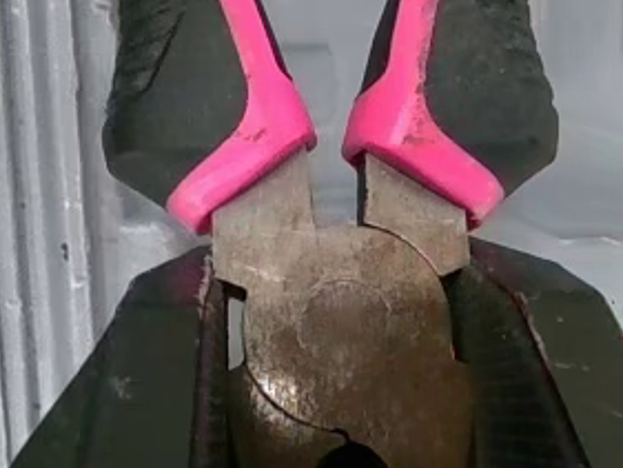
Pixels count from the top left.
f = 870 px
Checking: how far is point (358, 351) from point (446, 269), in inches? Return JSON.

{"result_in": 0.5}

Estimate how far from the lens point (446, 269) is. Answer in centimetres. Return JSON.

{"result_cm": 9.0}

